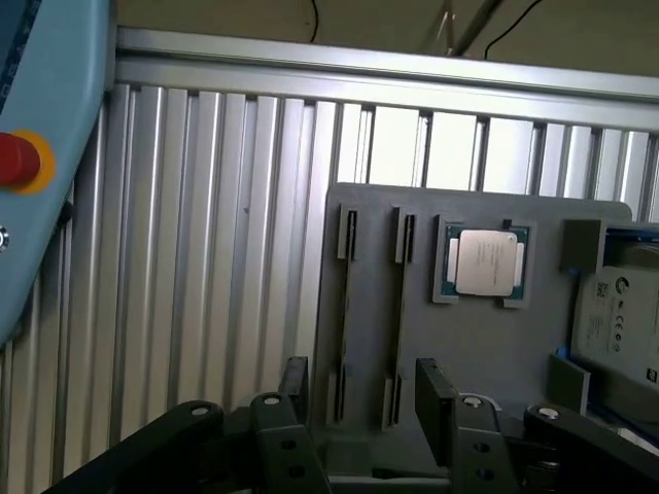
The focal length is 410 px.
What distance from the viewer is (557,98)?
0.281 m

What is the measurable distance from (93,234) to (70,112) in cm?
8.5

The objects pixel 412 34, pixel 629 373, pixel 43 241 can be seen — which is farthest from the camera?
pixel 412 34

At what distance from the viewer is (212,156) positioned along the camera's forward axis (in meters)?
0.280

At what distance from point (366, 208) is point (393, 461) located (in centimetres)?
17.8

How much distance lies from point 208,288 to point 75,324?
9.8 centimetres

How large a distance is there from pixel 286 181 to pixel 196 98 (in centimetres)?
8.6

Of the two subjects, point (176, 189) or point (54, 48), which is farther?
point (176, 189)

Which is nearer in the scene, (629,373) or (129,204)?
(629,373)

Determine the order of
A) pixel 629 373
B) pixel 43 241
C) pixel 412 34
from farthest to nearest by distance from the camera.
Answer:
pixel 412 34
pixel 43 241
pixel 629 373

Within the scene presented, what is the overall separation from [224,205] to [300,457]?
22.6 cm

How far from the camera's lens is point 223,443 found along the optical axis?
9.3 cm

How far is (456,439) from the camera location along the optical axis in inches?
3.26

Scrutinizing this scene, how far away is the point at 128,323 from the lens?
285mm

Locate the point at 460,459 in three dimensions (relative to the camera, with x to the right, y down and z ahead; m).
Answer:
(0.025, 0.039, 0.076)

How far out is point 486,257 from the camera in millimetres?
261

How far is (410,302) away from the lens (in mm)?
277

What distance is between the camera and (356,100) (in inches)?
10.88

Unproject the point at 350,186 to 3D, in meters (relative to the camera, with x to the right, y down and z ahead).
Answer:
(0.015, -0.044, 0.275)

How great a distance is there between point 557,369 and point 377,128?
204 millimetres

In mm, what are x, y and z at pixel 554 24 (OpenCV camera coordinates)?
(618, -623, 1096)

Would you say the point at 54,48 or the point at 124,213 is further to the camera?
the point at 124,213

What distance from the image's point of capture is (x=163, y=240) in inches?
11.12
